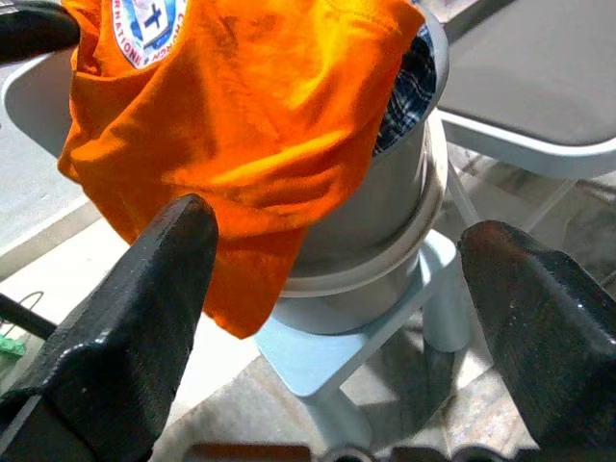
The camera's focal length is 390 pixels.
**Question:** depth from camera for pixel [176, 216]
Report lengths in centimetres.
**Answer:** Roughly 8.8 cm.

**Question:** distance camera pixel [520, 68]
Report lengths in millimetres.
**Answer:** 540 mm, roughly.

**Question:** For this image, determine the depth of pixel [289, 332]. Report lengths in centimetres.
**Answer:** It's about 55.3 cm away.

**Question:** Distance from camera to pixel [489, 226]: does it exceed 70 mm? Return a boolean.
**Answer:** True

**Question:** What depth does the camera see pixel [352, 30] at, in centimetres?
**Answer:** Maybe 19.7 cm.

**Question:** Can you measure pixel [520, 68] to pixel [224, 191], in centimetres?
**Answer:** It comes to 50.5 cm.

